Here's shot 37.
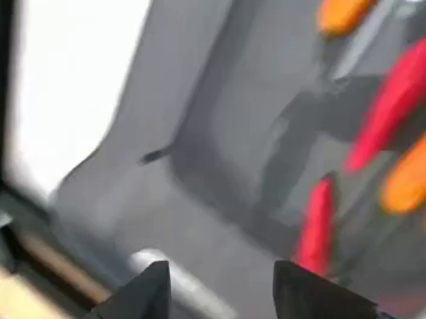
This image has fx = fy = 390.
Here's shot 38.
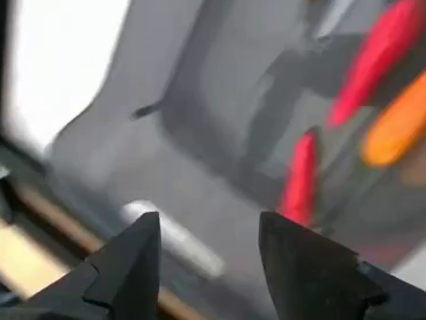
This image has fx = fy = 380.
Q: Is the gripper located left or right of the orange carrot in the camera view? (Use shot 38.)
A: left
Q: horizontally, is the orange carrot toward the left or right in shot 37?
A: right
